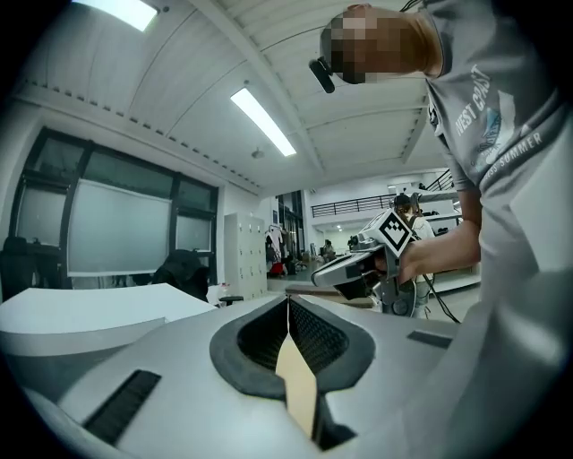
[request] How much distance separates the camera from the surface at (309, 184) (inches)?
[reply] Estimated at 131.1 inches.
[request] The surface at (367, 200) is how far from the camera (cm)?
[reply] Around 459.1 centimetres.
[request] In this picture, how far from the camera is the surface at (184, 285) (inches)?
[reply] I'd estimate 34.4 inches.
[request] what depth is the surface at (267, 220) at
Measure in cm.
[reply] 423.0 centimetres or so.
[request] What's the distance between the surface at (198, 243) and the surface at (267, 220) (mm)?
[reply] It's about 2193 millimetres.
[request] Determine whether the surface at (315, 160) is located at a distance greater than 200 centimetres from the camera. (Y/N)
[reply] Y
